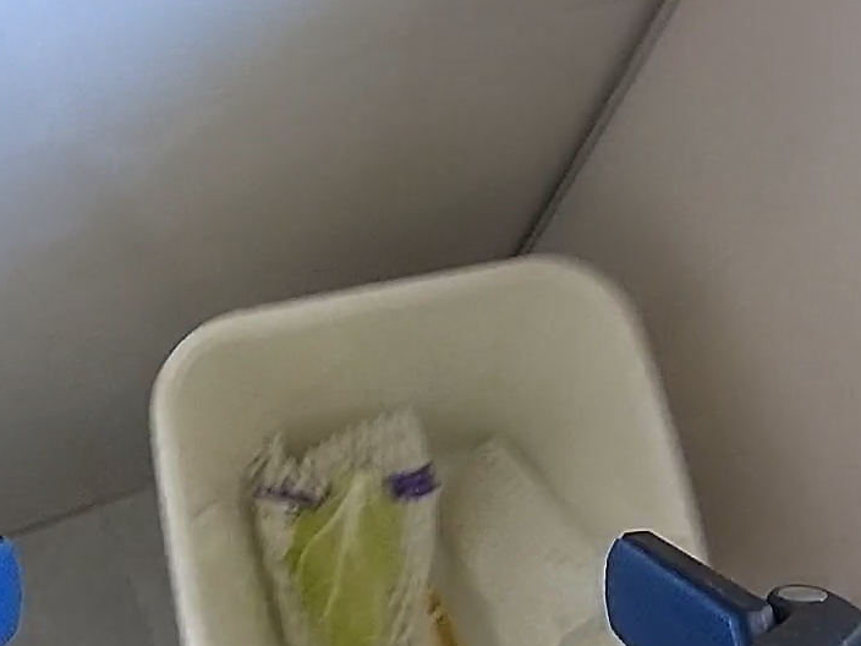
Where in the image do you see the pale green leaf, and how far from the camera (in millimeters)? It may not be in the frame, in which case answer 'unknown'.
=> 352,564, 438 mm
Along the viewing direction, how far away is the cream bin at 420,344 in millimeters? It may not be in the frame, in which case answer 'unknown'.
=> About 387 mm from the camera.
